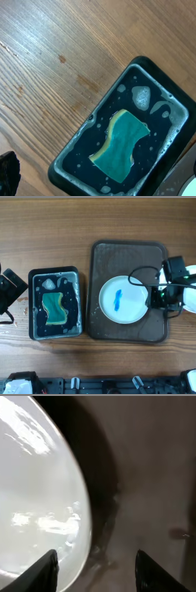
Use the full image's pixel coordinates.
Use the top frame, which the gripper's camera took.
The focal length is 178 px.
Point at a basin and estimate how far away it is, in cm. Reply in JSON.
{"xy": [188, 111], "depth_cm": 37.5}
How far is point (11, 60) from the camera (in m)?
0.301
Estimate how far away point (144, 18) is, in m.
0.362
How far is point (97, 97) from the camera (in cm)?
33.6
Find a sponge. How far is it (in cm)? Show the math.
Location: (120, 144)
Endpoints: (104, 173), (136, 117)
Size in pixels = √((136 − 104)² + (173 − 117)²) = 64 px
Physical size ≈ 12.0 cm
Depth = focal length × physical size ÷ size in pixels = 178 × 12.0 ÷ 64 = 33.4 cm
